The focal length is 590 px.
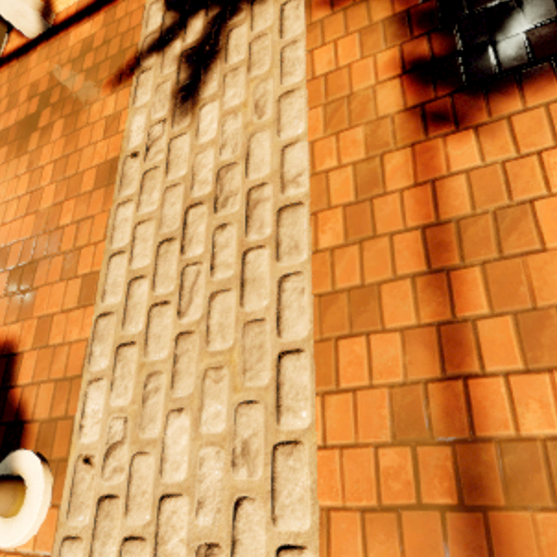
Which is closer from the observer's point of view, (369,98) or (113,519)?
(113,519)

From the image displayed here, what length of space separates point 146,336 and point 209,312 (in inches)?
14.6

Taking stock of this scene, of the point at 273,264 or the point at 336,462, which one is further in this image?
the point at 273,264

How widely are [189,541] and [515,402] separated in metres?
1.29

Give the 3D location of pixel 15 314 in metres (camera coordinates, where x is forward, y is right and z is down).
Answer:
(3.46, -1.60, 0.21)

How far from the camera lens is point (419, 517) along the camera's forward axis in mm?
2000

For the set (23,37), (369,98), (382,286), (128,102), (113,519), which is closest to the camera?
(382,286)

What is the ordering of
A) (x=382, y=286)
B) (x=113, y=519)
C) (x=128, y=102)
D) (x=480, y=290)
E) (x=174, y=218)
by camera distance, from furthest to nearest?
(x=128, y=102), (x=174, y=218), (x=113, y=519), (x=382, y=286), (x=480, y=290)

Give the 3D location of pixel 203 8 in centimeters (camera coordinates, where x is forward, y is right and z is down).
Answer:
(365, -49, -177)

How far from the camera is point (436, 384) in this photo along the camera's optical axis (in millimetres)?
2116

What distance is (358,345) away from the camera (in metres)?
2.30

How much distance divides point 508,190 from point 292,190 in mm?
912

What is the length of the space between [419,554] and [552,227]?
44.9 inches

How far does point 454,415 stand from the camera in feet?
6.74

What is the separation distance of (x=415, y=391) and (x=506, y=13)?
64.4 inches

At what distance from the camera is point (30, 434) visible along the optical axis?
9.90 ft

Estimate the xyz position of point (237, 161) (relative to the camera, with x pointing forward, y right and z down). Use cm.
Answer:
(297, -22, -61)

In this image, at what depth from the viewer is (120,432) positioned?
2693mm

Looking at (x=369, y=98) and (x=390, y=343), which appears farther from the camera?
(x=369, y=98)

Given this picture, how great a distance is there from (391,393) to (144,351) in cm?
120

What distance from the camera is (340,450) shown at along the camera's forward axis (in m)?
2.20

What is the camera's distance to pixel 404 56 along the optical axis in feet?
8.86

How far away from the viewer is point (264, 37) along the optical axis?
3.22 meters
